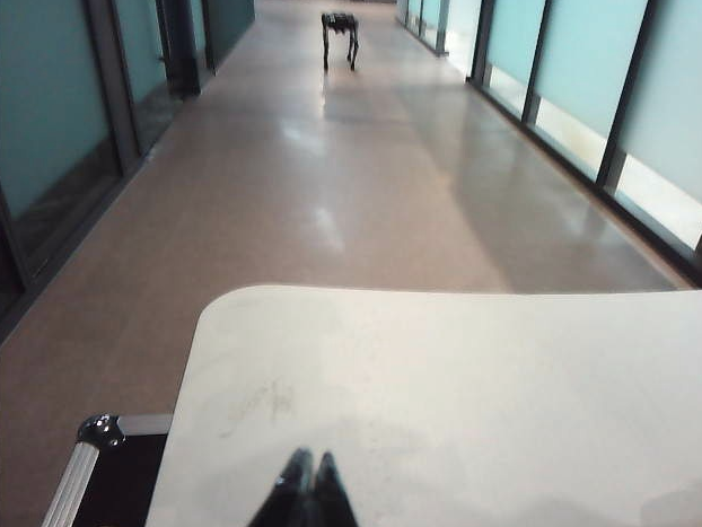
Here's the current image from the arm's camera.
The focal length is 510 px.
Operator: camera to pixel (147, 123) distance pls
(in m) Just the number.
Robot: 2.28
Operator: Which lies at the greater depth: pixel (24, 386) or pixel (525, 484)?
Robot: pixel (24, 386)
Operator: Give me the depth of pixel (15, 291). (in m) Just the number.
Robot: 1.34
